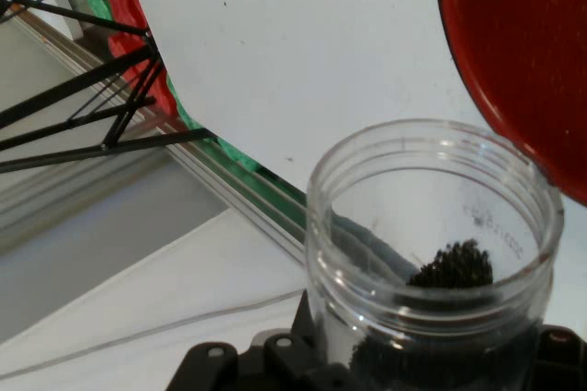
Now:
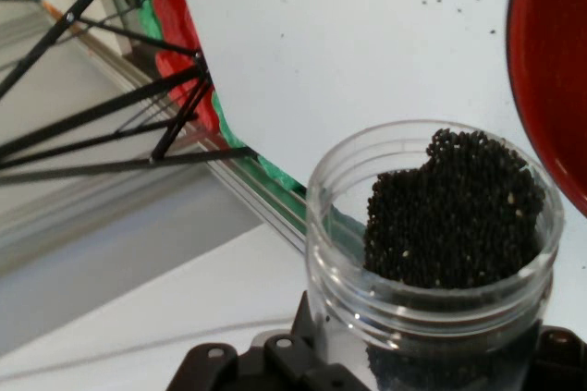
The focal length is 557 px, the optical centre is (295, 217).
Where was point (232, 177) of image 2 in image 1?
[194, 162]
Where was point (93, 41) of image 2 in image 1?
[43, 26]
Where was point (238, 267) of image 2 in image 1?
[205, 254]
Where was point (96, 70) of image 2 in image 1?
[48, 57]
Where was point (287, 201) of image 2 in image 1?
[250, 183]
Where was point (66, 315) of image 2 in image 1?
[26, 315]
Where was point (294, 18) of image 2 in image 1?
out of view
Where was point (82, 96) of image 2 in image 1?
[34, 84]
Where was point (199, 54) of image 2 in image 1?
[148, 34]
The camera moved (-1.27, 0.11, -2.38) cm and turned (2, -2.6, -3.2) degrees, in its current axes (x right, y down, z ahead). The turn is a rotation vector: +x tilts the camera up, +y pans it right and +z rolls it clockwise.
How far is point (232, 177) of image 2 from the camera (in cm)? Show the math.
In image 1: (194, 162)
Lens distortion: small
Corrected for the turn = (194, 162) rotated by (-2, 2.6, 3.2) degrees = (223, 177)
Shift in x = 223 − 232 = -9 px, too small to triangulate
Depth by eye ≈ 101.1 cm
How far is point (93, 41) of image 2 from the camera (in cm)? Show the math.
In image 1: (43, 26)
Lens distortion: small
Corrected for the turn = (43, 26) rotated by (-2, 2.6, 3.2) degrees = (86, 38)
Shift in x = 86 − 93 = -7 px, too small to triangulate
Depth by eye ≈ 174.3 cm
